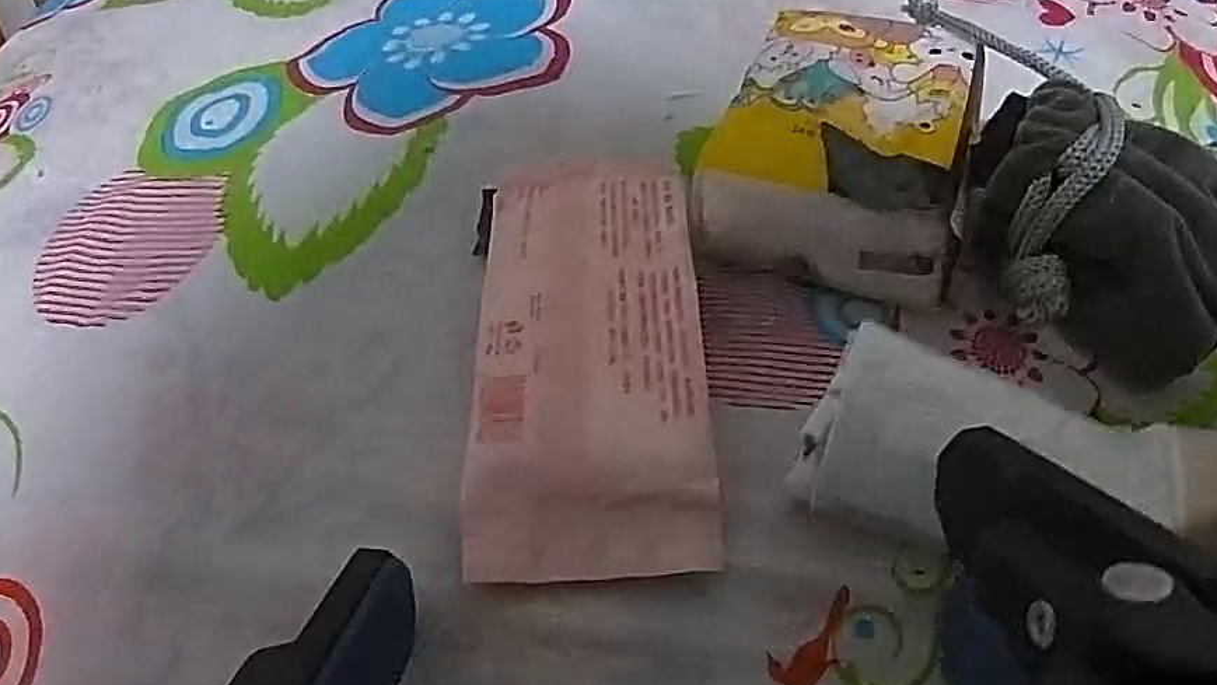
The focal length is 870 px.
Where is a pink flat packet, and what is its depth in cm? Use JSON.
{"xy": [586, 367], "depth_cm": 14.1}
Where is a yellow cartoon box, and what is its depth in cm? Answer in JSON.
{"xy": [852, 108], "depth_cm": 16.3}
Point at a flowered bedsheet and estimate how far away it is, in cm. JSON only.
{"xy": [242, 339], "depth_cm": 16.0}
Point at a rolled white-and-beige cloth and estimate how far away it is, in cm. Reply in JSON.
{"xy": [927, 436], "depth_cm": 12.0}
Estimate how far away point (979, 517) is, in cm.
10.3
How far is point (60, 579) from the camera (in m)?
0.122
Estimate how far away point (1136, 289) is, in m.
0.137
